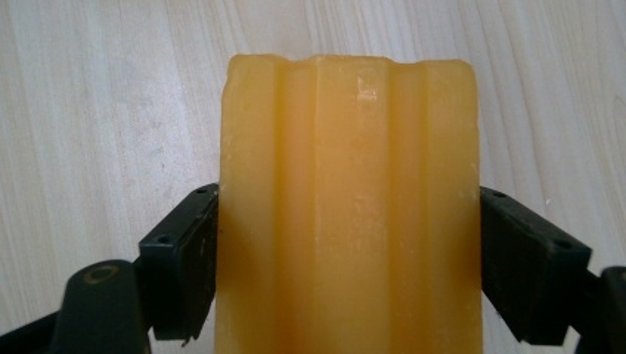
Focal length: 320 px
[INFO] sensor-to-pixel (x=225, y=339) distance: 8 centimeters
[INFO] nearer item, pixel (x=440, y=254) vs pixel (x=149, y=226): pixel (x=440, y=254)
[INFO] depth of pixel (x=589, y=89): 18 centimeters
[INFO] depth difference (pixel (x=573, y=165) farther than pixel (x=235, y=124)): 9 centimeters
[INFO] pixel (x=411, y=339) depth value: 8 centimeters
